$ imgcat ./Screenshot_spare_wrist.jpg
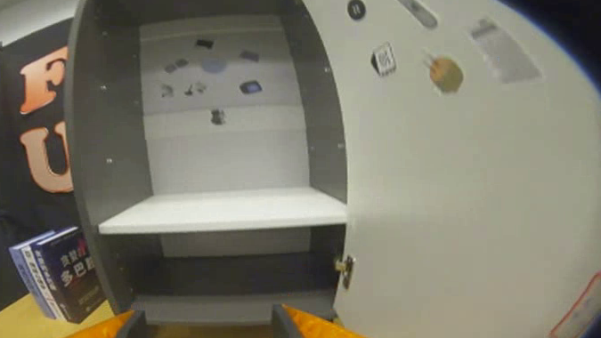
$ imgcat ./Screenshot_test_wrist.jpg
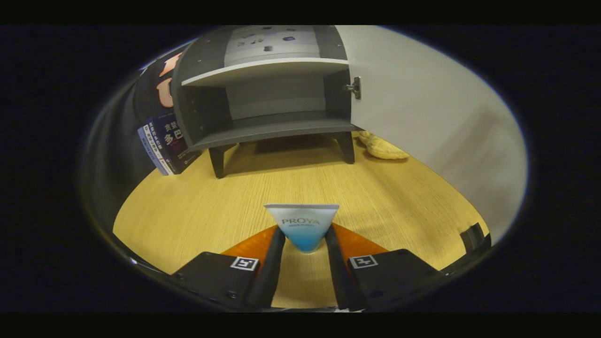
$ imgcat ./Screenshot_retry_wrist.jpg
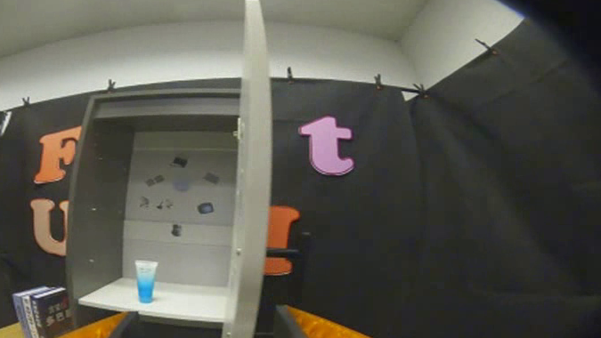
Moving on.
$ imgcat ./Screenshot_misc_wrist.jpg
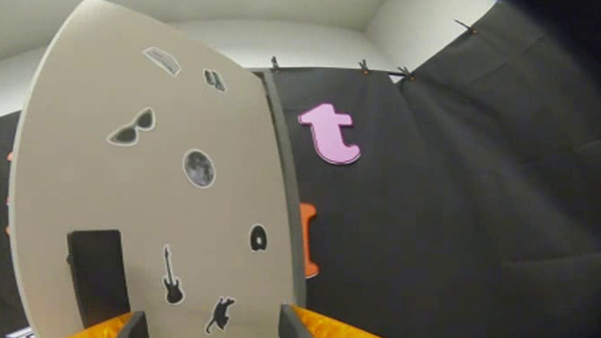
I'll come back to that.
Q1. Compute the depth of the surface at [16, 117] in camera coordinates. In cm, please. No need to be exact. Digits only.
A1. 69

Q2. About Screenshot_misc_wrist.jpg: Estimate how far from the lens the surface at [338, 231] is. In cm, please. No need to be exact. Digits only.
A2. 95

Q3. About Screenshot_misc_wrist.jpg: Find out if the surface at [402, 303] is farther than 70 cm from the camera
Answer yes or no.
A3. Yes.

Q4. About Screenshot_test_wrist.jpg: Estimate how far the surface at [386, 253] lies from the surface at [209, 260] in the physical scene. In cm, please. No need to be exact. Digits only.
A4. 11

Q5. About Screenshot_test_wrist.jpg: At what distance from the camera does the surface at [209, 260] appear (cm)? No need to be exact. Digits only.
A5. 6

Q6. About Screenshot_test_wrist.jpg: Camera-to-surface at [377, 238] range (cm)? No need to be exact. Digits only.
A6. 17

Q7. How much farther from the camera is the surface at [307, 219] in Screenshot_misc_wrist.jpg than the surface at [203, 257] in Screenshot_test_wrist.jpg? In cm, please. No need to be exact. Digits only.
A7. 88

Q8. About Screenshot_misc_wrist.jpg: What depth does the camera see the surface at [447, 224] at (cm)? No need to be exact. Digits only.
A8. 101

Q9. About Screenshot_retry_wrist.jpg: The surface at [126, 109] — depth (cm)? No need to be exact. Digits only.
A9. 61

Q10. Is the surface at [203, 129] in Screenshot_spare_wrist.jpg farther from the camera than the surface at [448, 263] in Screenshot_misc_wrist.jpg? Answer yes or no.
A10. No.

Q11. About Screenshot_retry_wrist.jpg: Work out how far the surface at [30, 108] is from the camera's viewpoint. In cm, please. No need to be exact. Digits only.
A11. 87

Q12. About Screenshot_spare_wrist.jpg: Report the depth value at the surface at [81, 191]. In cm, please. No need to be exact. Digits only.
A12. 31

